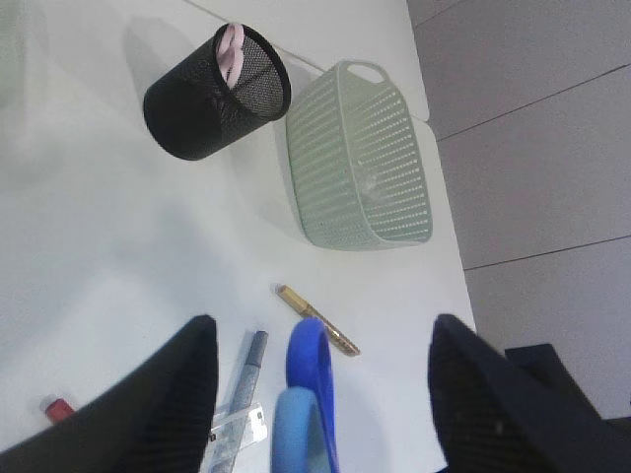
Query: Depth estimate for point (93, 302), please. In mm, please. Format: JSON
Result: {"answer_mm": 350}
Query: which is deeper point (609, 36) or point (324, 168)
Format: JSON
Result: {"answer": "point (609, 36)"}
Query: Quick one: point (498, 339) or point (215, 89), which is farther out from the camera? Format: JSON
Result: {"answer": "point (498, 339)"}
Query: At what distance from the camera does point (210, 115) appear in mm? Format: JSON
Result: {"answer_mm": 388}
